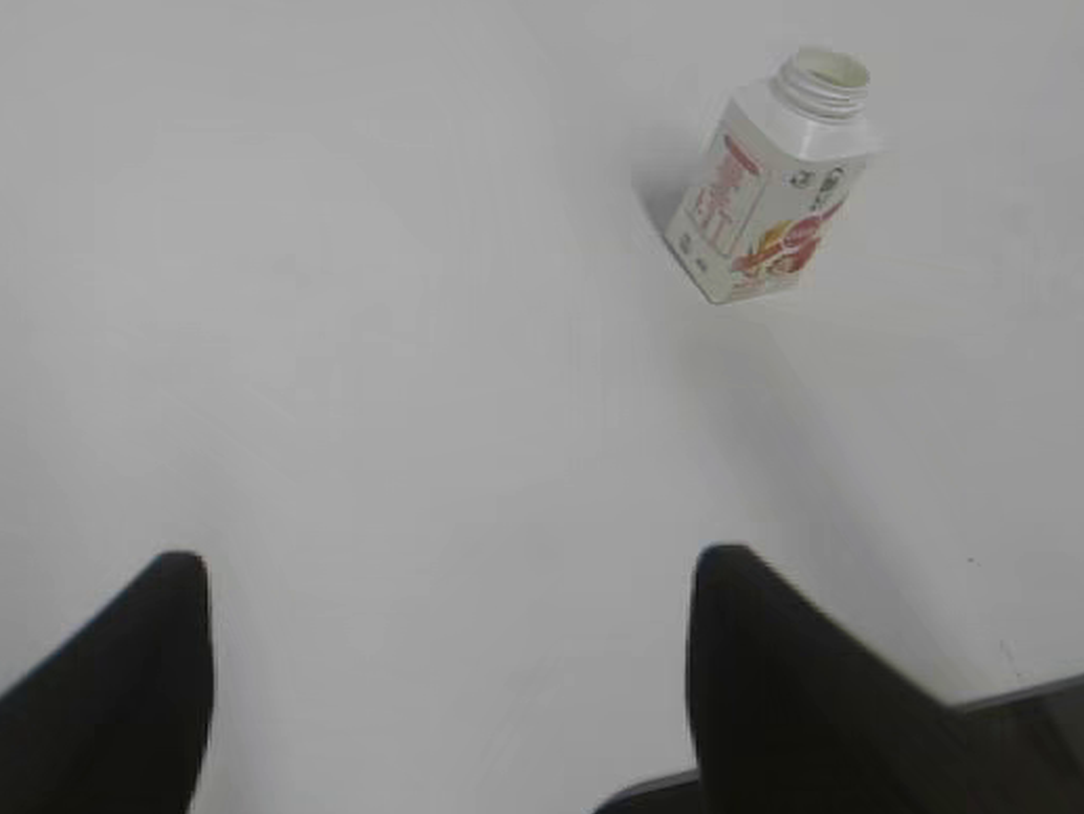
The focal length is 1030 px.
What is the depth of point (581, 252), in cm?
47.0
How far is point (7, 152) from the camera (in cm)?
47.0
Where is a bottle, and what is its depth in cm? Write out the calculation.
Pixel: (776, 175)
Edges: (701, 292), (846, 56)
Size in pixels = sqrt((846 - 701)**2 + (292 - 56)**2) = 277 px
Actual size ~ 11.4 cm
Distance from the camera = focal length * actual size / size in pixels = 1030 * 11.4 / 277 = 42.4 cm
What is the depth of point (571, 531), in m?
0.374
